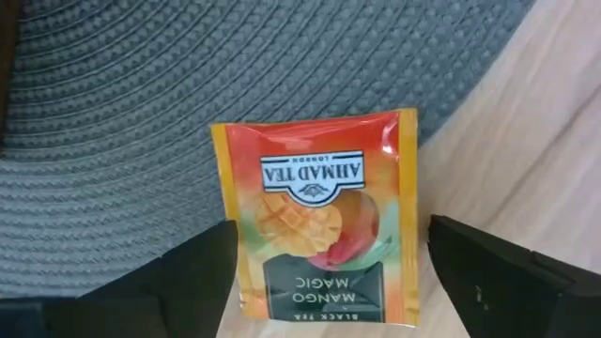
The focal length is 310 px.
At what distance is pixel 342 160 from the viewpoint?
0.09m

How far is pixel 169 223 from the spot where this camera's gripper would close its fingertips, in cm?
5.9

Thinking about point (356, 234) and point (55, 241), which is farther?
point (55, 241)

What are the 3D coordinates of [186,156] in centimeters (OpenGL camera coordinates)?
(-4.0, 0.6, -10.5)

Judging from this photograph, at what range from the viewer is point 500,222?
0.330 ft

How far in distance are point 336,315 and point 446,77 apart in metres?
0.09

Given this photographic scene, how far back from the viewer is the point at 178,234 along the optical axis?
0.11m

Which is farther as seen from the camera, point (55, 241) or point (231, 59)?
point (55, 241)

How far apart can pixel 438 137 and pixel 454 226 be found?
2.8 centimetres

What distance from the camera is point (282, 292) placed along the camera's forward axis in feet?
0.35

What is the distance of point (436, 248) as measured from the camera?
99mm

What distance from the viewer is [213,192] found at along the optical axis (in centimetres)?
10.7

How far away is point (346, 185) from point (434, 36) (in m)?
0.05

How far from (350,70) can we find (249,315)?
0.09m

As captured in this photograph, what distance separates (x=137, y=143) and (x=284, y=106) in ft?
0.17

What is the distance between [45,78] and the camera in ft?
0.34

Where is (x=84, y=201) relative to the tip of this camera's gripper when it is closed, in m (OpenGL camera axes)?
(-0.092, 0.008, -0.003)

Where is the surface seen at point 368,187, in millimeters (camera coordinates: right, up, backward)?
(20, -5, -95)

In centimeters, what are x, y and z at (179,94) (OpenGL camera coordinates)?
(-4.1, 2.6, -10.0)

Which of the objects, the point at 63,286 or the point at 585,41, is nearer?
the point at 585,41

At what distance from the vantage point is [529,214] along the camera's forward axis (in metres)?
0.10

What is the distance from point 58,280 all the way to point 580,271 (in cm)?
17.0

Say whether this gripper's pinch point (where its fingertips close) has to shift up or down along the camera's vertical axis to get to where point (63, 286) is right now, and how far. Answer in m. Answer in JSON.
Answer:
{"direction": "down", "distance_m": 0.028}

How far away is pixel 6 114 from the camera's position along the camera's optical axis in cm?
10.8

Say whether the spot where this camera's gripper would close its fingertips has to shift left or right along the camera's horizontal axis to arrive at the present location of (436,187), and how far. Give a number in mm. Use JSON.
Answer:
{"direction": "right", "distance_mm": 34}
